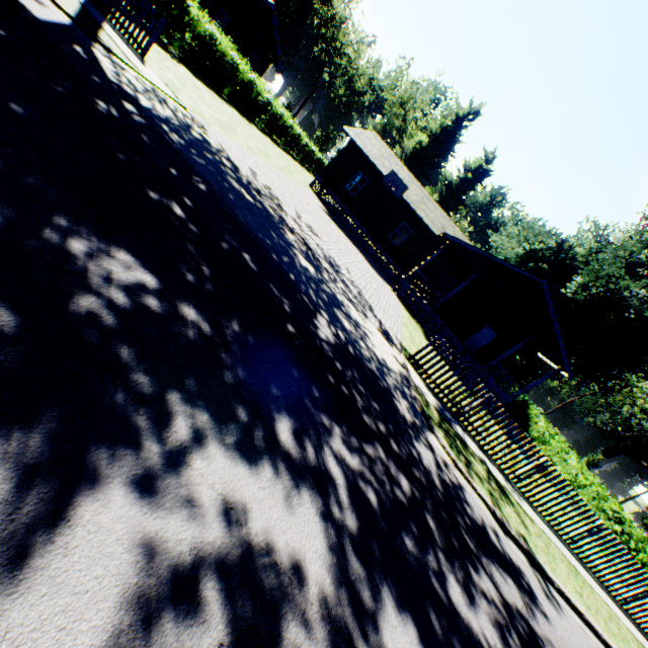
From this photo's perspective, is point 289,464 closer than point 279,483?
No

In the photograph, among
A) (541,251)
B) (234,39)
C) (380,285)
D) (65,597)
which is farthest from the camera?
(541,251)

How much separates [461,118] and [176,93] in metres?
53.5

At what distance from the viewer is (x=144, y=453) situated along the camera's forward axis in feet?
6.92

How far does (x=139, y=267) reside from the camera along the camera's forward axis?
3.29 m

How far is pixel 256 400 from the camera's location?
331 centimetres

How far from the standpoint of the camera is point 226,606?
1.88 m

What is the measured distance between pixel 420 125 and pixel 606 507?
3243 inches

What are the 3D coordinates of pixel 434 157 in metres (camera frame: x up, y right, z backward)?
(26.47, 17.62, -51.50)

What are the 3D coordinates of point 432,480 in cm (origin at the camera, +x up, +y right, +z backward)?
(-261, 181, -540)

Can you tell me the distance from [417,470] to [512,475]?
674 centimetres

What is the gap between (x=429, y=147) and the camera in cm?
5162

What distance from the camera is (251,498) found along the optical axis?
250 centimetres

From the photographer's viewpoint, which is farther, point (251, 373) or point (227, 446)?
point (251, 373)

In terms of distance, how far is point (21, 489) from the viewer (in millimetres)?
1557

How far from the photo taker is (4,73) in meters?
3.75

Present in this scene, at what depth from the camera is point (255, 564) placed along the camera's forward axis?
85.8 inches

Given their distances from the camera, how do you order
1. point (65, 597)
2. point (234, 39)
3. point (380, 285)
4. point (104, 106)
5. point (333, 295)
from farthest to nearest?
point (234, 39), point (380, 285), point (333, 295), point (104, 106), point (65, 597)

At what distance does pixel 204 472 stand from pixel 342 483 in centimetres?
169

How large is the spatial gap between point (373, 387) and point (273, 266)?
3032 mm

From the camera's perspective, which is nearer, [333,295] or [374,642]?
[374,642]

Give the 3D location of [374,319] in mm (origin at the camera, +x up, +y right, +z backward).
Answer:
(148, 1631, -10547)

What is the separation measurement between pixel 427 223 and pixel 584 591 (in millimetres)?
20272
